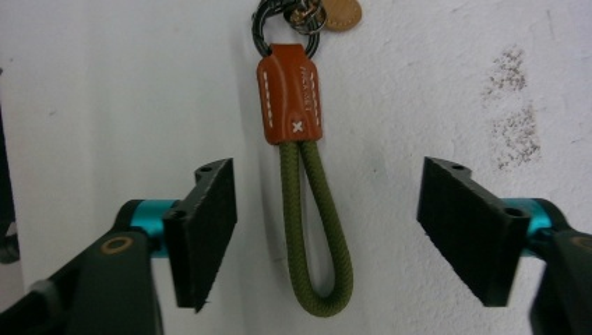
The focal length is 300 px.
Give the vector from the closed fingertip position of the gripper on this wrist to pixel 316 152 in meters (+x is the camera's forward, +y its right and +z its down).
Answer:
(0.010, -0.001, -0.012)

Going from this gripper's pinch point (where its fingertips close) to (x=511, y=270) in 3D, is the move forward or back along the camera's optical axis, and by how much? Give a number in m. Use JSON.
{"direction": "back", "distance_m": 0.045}

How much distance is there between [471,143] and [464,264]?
7.0 cm

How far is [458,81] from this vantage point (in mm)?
131

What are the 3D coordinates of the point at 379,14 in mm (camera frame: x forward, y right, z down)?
(132, 36, -66)

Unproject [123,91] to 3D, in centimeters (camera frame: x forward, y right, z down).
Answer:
(12.3, -7.0, -3.1)

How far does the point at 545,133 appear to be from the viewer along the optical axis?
13.1 cm

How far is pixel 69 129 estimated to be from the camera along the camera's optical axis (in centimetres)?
12.1

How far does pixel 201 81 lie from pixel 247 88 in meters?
0.019

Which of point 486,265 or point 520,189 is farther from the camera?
point 520,189

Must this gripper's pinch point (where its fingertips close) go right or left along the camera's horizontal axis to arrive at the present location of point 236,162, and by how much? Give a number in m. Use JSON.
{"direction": "left", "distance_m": 0.033}

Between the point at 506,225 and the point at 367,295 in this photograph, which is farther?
the point at 367,295

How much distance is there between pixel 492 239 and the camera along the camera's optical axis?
67 millimetres

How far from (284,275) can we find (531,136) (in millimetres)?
121

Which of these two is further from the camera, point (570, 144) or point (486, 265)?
point (570, 144)

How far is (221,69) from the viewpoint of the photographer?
126 millimetres

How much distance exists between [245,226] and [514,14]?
0.151 metres

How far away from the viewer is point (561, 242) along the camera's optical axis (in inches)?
2.40

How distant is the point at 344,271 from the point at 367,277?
0.011m

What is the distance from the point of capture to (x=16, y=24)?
0.123 metres

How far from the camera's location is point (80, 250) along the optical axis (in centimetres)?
11.7

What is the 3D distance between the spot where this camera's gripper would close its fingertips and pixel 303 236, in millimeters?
24

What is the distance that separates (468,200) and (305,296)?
0.232ft

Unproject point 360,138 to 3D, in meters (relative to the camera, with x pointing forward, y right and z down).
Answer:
(0.127, 0.027, -0.012)

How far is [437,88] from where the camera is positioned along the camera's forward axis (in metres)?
0.130
